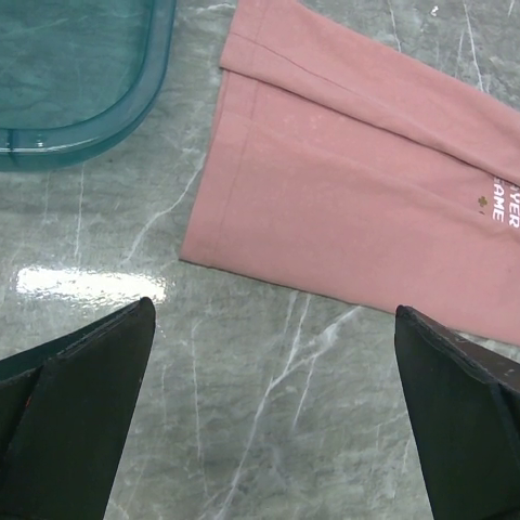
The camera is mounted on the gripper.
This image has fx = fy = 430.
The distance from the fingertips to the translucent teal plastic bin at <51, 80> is 287 millimeters.
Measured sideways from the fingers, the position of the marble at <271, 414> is 9 millimeters left.
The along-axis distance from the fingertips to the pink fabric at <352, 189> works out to 212 millimeters.
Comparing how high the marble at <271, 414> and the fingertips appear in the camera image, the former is lower.
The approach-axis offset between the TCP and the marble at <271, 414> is 36 millimeters.
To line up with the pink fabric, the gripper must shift right.
